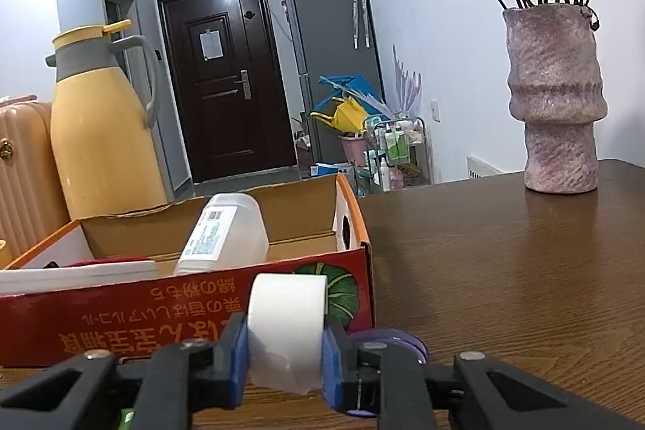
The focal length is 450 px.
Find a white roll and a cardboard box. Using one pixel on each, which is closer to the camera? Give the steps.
White roll: at (287, 304), depth ~ 13.4 cm
Cardboard box: at (314, 222), depth ~ 51.1 cm
Compare the depths: 13.4 < 51.1
Closer: white roll
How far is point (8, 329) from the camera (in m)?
0.314
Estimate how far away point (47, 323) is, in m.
0.308
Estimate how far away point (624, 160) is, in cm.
61.2
